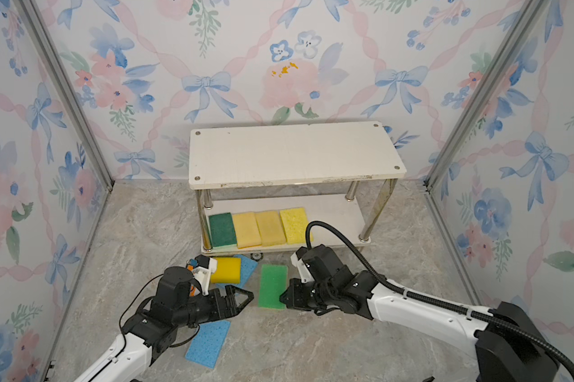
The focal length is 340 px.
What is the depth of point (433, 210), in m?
1.18
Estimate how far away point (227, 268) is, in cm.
96.7
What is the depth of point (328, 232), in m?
0.66
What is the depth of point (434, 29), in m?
0.87
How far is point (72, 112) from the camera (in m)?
1.00
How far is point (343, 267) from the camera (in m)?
0.68
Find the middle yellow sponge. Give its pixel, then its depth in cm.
(271, 232), 99.0 cm
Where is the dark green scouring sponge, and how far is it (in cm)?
(221, 226), 99.9 cm
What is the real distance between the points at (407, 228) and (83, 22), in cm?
110.8
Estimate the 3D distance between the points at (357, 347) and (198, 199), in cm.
55.4
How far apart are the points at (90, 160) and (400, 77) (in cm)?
101.1
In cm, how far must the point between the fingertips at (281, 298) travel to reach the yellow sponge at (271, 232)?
21.2
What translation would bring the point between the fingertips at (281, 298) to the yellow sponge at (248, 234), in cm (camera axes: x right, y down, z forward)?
-8.3, -15.5, 13.5
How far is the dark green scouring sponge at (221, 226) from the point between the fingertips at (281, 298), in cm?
28.3
